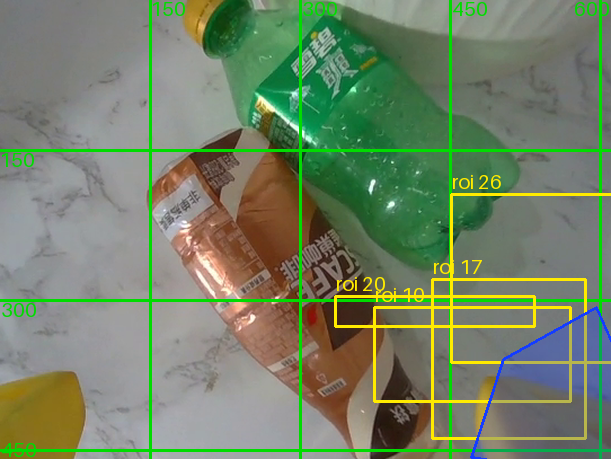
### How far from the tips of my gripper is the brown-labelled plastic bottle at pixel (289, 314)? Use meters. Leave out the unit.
0.065

